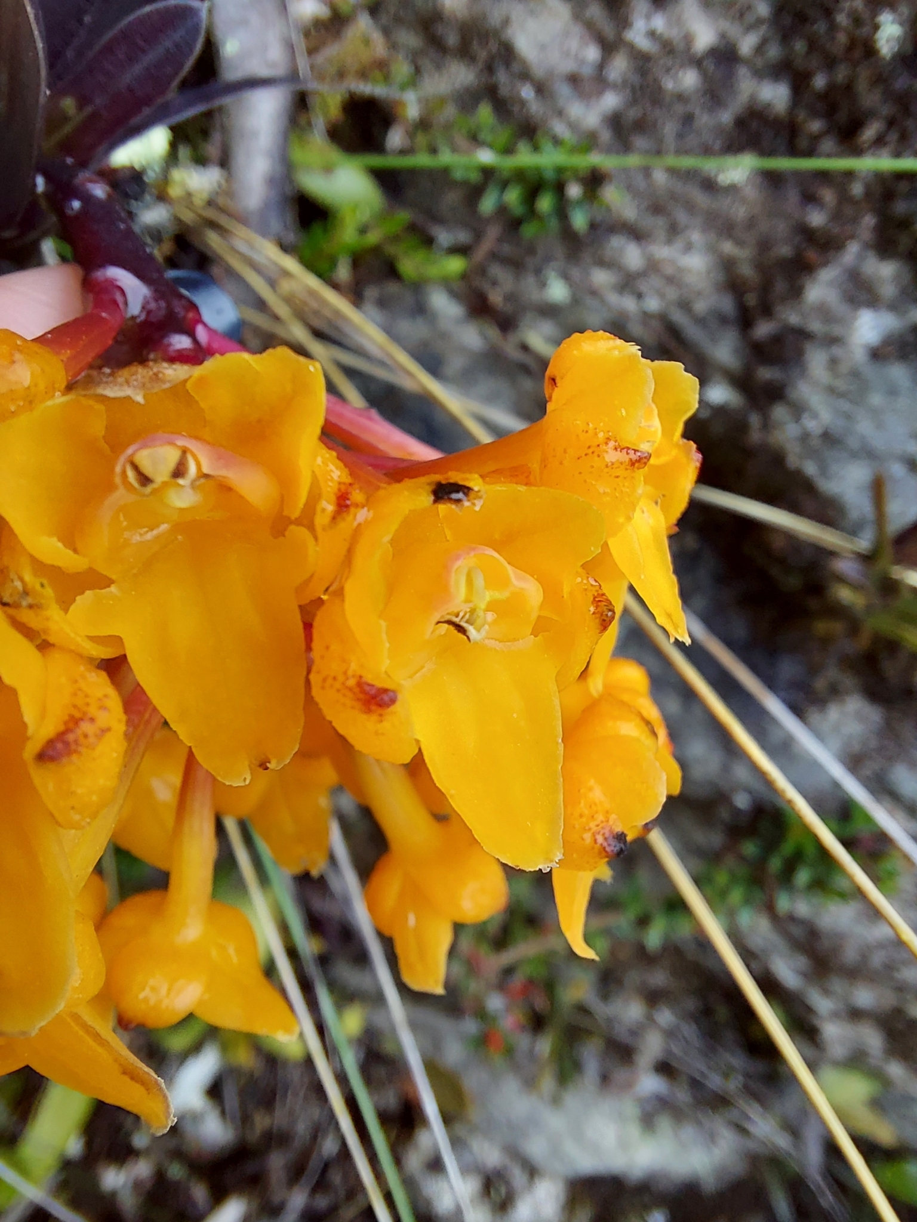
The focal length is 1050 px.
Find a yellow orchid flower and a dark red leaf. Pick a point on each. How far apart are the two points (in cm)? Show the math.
Yellow orchid flower: at (465, 645), depth ≈ 7.1 cm
Dark red leaf: at (198, 104), depth ≈ 10.9 cm
Difference across the image ≈ 6.1 cm
Depth difference = 10.9 − 7.1 = 3.8 cm
Total distance = √(difference across the image² + depth difference²) = √(6.1² + 3.8²) = 7.2 cm
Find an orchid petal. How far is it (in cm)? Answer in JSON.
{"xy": [214, 643], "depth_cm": 6.7}
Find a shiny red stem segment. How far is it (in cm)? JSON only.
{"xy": [372, 433], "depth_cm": 8.7}
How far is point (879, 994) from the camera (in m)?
0.157
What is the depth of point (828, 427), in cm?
13.6
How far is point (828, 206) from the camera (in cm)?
12.9
